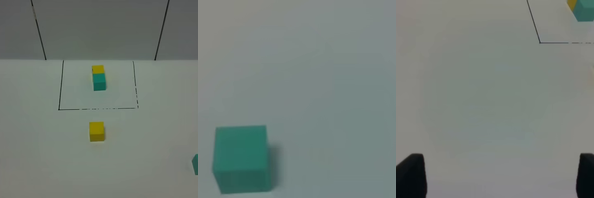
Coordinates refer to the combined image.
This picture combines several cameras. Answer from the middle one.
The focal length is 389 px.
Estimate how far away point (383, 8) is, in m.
0.478
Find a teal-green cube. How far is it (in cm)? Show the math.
Position in the image: (242, 159)
Endpoints: (240, 126), (243, 193)
Apparent size = sqrt((243 - 240)**2 + (193 - 126)**2) = 67 px
True size ~ 5.9 cm
Distance = focal length * true size / apparent size = 389 * 5.9 / 67 = 34.3 cm
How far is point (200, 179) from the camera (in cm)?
35.2
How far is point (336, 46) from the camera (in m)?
0.442
